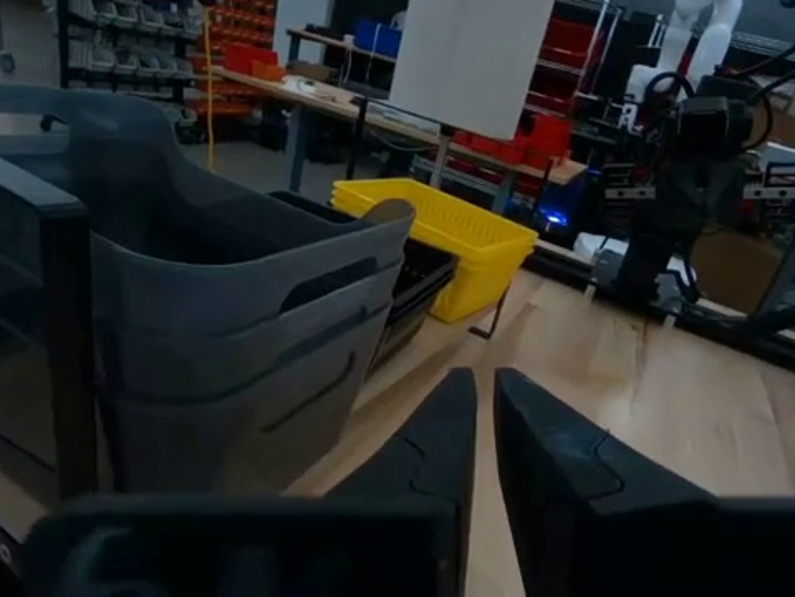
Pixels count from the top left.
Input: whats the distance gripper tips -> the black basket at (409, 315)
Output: 0.227 m.
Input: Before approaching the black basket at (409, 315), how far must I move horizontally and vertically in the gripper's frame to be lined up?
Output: 0.031 m to the left / 0.066 m down.
